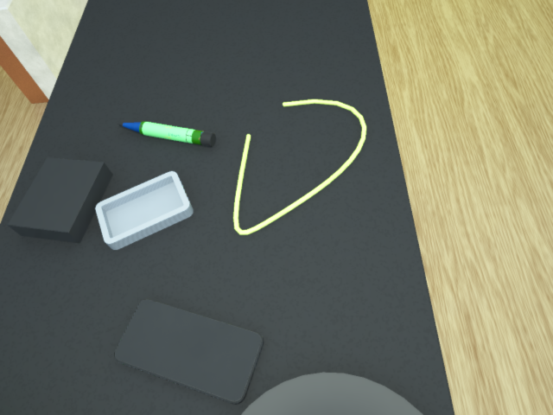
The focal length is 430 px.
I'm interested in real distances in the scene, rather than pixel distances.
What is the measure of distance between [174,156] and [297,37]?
281mm

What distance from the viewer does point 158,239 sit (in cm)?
50.2

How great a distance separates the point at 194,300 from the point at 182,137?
0.224 metres

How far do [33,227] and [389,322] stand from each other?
41.2 centimetres

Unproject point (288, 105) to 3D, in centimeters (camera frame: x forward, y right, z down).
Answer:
(59.1, 1.6, -14.0)

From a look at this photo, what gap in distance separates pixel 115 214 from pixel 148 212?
0.137 ft

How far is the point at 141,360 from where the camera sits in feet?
1.378

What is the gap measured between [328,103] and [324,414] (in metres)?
0.384

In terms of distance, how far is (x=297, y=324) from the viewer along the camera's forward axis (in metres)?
0.429

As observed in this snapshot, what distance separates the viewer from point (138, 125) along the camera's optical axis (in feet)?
1.921

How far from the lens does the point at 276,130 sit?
1.879 feet

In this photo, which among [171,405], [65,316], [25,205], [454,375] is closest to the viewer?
[171,405]

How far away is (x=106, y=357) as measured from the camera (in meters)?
0.434

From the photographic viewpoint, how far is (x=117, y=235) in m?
0.509

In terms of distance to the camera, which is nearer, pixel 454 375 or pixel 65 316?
pixel 65 316

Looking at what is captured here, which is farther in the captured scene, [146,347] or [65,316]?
[65,316]

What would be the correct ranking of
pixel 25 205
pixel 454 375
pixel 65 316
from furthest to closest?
pixel 454 375, pixel 25 205, pixel 65 316

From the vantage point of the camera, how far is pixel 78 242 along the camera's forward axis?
1.676 ft

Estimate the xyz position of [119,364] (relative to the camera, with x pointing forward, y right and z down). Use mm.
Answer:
(429, -157, 157)

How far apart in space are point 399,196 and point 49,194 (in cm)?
42.1

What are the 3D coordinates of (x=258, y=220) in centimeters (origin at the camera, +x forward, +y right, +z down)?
(50.0, -2.1, 1.5)

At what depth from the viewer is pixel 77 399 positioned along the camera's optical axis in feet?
1.364
